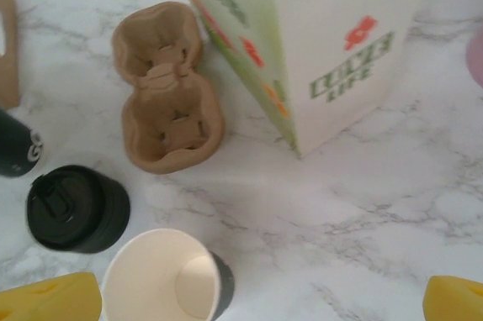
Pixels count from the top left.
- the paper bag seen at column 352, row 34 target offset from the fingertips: 57 mm right, 59 mm up, 158 mm forward.
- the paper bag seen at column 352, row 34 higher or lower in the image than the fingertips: Higher.
